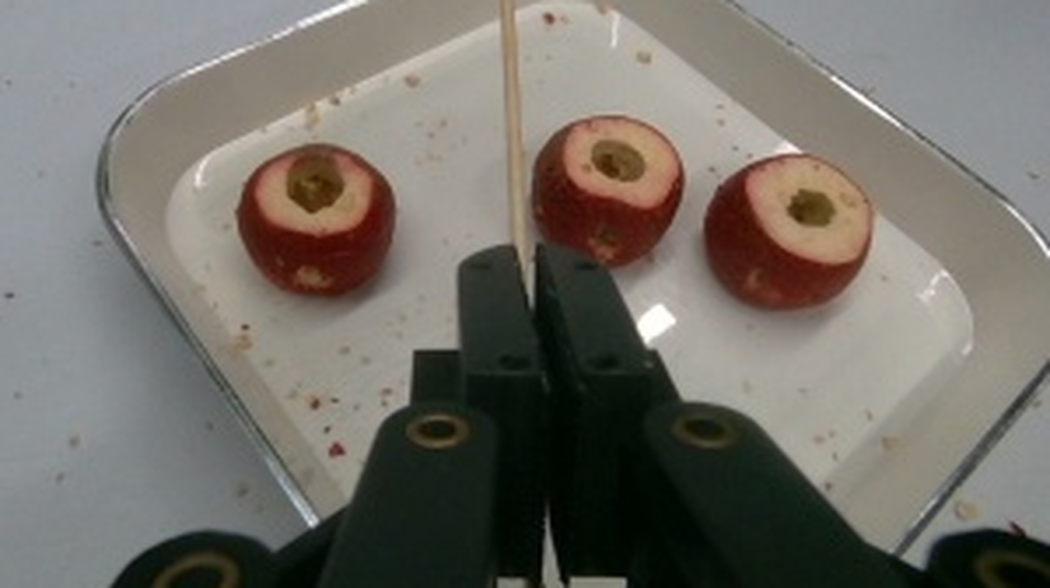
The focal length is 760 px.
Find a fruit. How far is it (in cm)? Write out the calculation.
Location: (316, 208)
Endpoints: (239, 218), (393, 218)
Apparent span = 393 − 239 = 154 px
Actual span ≈ 2.8 cm
Depth = focal length × actual span ÷ apparent span = 760 × 2.8 ÷ 154 = 13.8 cm
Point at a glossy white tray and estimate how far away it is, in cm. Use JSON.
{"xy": [883, 379], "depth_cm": 14.9}
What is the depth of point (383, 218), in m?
0.141
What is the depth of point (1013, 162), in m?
0.191
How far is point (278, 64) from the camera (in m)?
0.167
